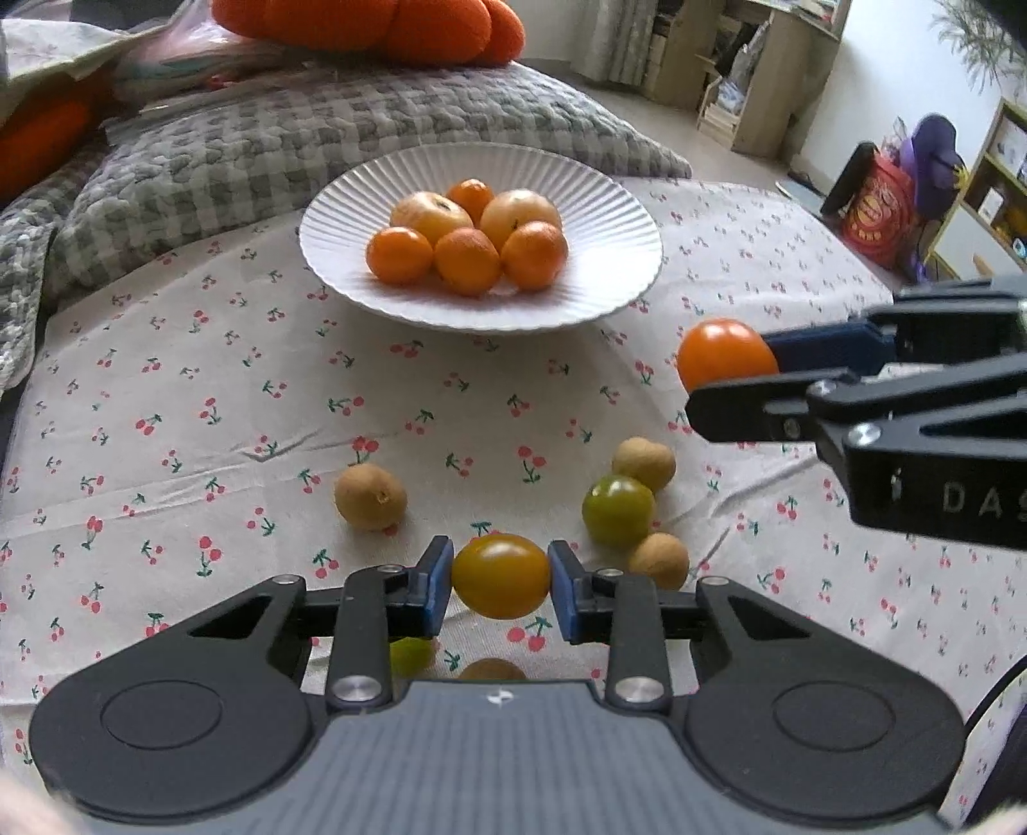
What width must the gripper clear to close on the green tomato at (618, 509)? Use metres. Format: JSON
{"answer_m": 0.030}
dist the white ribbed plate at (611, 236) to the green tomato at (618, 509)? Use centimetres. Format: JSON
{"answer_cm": 18.2}
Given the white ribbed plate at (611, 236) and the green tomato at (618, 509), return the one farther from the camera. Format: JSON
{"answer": "white ribbed plate"}
